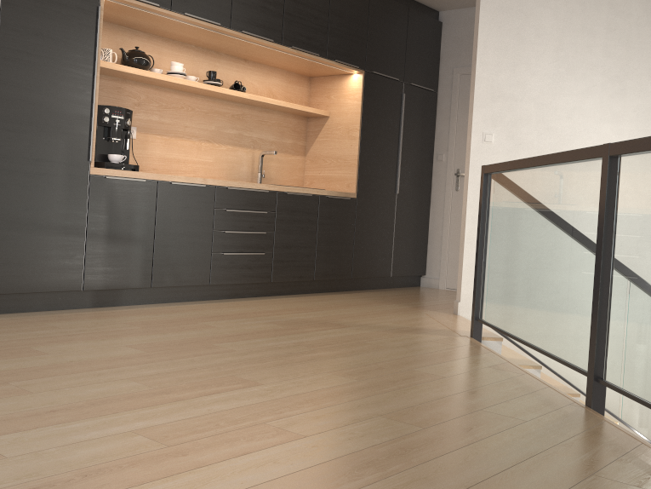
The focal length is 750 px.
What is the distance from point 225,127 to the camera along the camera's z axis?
6.03 m

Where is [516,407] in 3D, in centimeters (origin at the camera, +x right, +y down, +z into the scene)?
(71, 60, 282)

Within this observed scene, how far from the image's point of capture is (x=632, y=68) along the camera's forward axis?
214 inches

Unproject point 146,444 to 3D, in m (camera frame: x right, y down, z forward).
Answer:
(-0.50, 0.55, 2.11)

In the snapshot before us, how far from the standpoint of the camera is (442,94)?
24.0 feet

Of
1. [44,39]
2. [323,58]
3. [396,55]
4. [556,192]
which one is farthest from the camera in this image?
[396,55]

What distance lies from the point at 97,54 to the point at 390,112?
3.04 m

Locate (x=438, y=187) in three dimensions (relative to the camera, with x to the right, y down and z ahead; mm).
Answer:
(1100, -552, 7343)

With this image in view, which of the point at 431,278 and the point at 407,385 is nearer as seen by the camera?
the point at 407,385

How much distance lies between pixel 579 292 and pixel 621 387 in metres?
0.49

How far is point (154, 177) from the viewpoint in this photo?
4803 mm

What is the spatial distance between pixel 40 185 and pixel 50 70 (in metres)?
0.65

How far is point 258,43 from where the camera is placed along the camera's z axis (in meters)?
5.48

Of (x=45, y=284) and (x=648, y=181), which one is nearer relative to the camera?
(x=648, y=181)

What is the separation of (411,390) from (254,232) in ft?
9.08

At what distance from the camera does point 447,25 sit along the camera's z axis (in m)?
7.29

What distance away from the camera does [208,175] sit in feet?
19.4

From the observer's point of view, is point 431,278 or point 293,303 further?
point 431,278

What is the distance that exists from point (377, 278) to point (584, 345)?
390 centimetres

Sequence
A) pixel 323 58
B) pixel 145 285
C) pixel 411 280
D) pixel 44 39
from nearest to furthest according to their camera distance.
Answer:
pixel 44 39 < pixel 145 285 < pixel 323 58 < pixel 411 280

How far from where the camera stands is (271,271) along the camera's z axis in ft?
18.8

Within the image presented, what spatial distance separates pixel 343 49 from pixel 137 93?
178 centimetres

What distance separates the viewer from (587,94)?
17.7ft
